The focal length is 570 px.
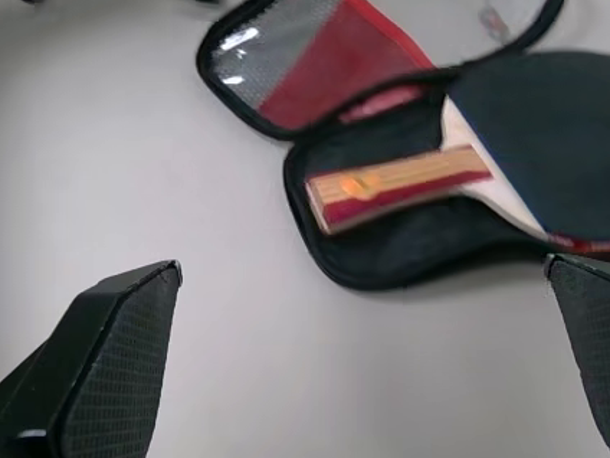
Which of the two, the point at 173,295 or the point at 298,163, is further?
the point at 298,163

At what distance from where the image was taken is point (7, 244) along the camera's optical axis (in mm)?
290

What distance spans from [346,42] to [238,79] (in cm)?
7.2

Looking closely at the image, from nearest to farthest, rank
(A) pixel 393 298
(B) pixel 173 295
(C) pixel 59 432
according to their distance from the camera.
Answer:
(C) pixel 59 432
(B) pixel 173 295
(A) pixel 393 298

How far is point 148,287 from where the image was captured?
88 mm

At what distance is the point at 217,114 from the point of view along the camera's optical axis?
341 mm

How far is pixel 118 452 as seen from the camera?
0.240ft

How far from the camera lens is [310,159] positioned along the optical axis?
0.317 m

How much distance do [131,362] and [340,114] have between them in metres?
0.273

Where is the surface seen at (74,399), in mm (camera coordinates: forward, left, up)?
(62, 25, -19)

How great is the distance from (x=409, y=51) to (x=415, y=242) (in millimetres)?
140

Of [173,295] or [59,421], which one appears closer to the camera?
[59,421]

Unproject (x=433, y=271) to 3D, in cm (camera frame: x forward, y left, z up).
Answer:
(27.7, -6.3, -2.1)

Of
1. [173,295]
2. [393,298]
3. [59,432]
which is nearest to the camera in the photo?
[59,432]

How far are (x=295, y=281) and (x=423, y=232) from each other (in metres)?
0.069

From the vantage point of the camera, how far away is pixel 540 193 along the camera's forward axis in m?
0.297

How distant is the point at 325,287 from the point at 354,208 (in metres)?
0.041

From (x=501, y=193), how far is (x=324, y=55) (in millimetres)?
142

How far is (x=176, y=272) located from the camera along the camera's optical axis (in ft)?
0.350

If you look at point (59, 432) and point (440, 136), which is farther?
point (440, 136)

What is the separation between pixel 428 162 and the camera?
0.295m

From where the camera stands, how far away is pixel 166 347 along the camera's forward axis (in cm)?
9.8

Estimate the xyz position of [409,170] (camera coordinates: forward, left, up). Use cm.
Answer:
(28.9, -5.3, 3.0)
